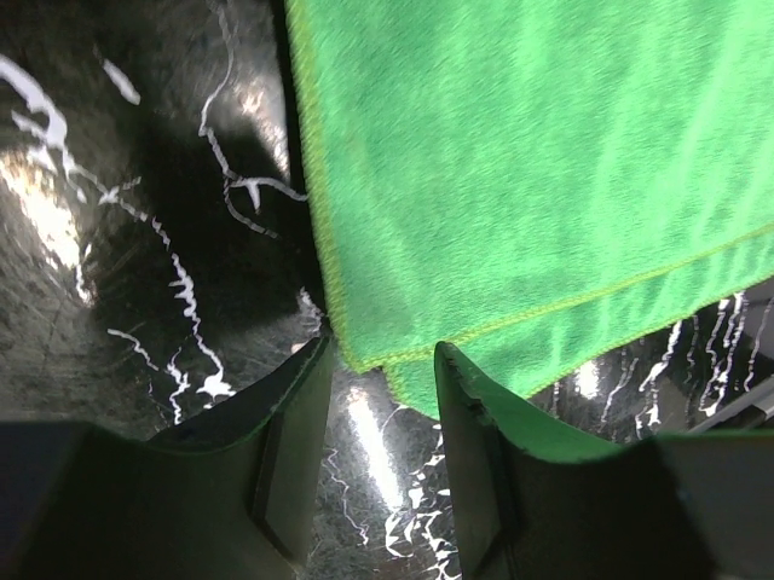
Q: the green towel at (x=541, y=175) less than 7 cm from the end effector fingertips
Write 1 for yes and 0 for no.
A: 0
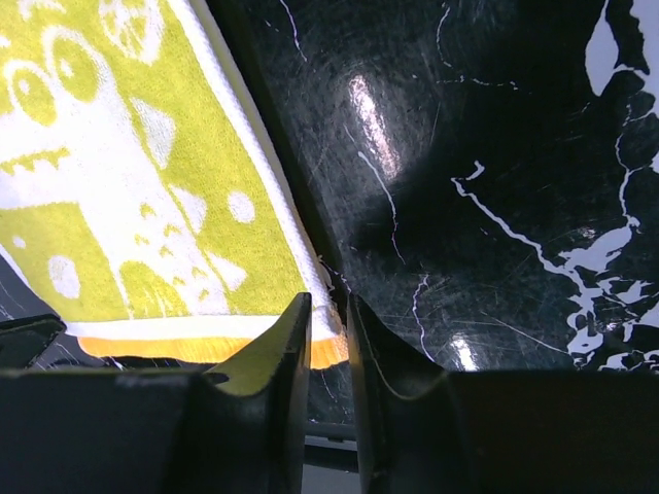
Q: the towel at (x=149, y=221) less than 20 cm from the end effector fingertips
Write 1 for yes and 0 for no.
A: 1
